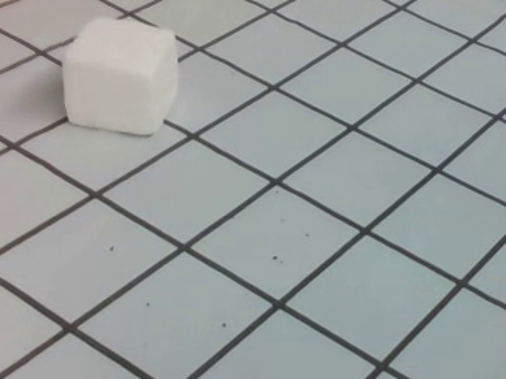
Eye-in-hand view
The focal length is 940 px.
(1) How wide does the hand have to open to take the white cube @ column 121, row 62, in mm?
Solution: 44 mm
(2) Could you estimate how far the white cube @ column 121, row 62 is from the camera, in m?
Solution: 0.347 m
